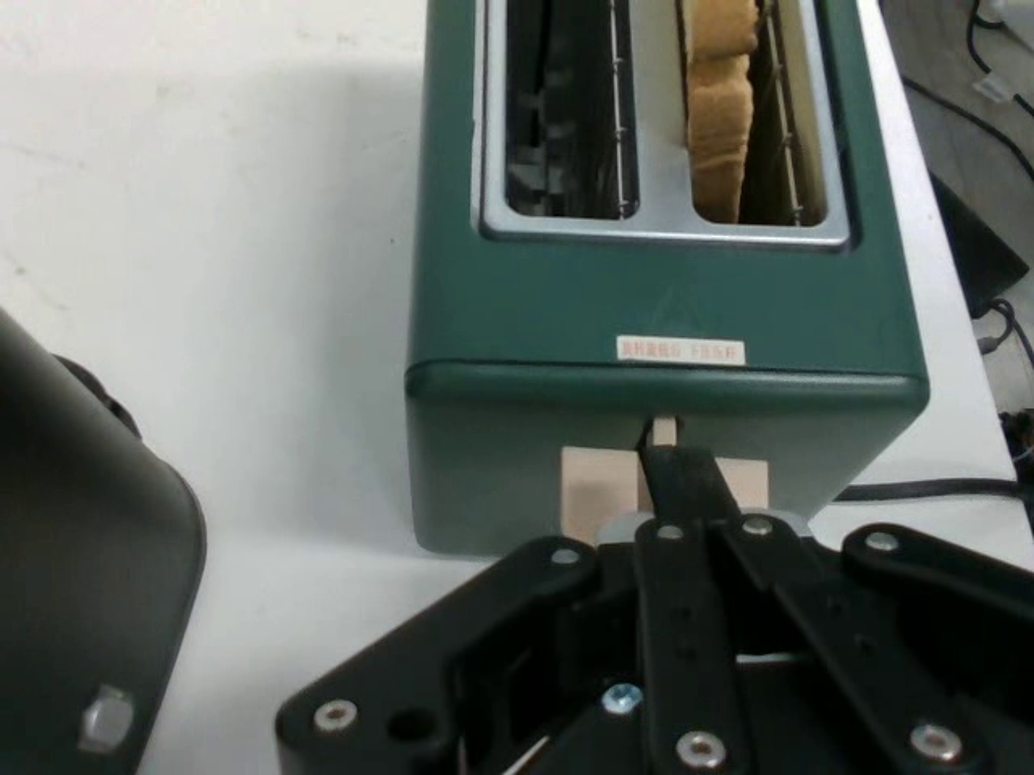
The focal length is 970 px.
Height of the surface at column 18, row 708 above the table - 9.7 cm
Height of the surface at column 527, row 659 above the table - 22.1 cm
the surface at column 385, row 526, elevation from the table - 0.0 cm
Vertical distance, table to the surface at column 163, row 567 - 4.1 cm
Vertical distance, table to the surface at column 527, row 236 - 16.1 cm
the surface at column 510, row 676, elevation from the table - 22.2 cm
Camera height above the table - 35.9 cm
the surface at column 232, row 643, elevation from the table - 0.0 cm
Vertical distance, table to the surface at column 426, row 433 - 13.1 cm
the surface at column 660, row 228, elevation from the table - 16.1 cm
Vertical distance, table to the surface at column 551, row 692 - 21.2 cm
